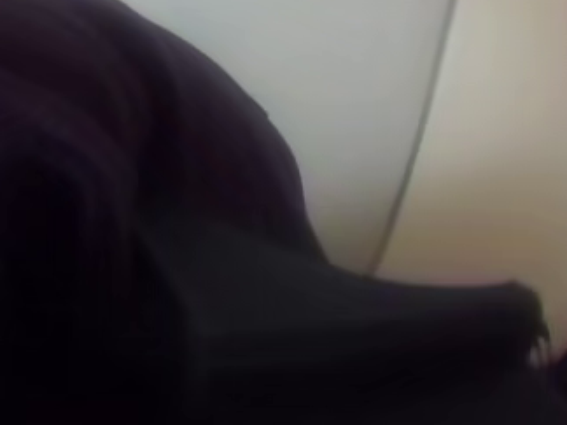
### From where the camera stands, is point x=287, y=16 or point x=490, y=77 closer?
Point x=287, y=16

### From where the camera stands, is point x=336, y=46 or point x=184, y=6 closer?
Point x=184, y=6

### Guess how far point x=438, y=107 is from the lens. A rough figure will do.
718 mm

